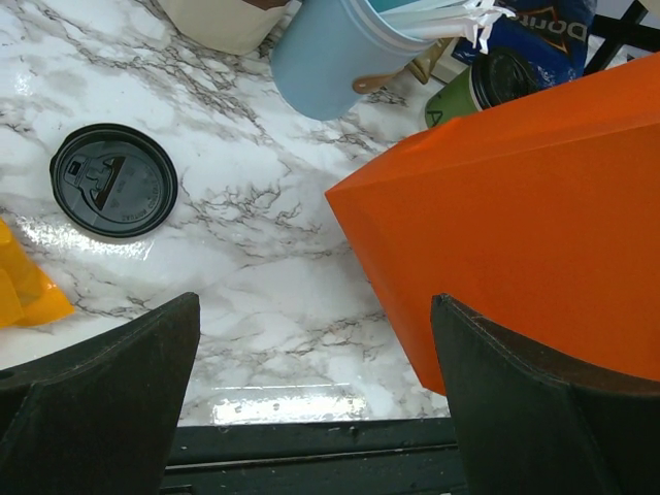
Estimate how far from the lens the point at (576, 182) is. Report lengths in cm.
18.2 cm
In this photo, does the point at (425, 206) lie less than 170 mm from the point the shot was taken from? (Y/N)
N
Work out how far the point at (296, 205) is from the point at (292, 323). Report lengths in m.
0.120 m
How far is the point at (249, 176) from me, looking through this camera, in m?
0.397 m
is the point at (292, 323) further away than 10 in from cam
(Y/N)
Y
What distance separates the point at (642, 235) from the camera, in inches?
6.9 in
